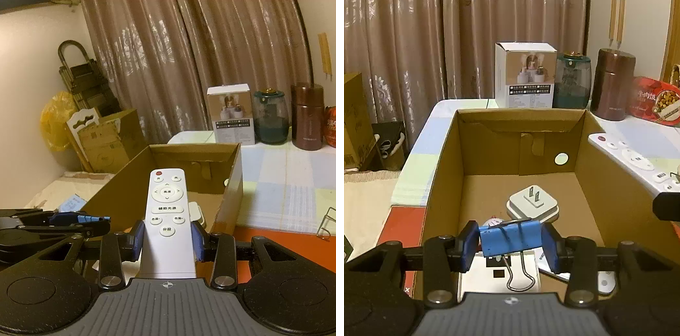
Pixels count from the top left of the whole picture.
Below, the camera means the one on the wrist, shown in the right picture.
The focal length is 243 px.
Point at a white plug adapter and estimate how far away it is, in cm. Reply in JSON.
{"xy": [533, 206], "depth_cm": 34.3}
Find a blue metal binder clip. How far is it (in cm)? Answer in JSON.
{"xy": [510, 238], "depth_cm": 14.6}
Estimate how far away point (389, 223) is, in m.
0.343
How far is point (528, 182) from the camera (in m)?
0.429
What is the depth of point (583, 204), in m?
0.385
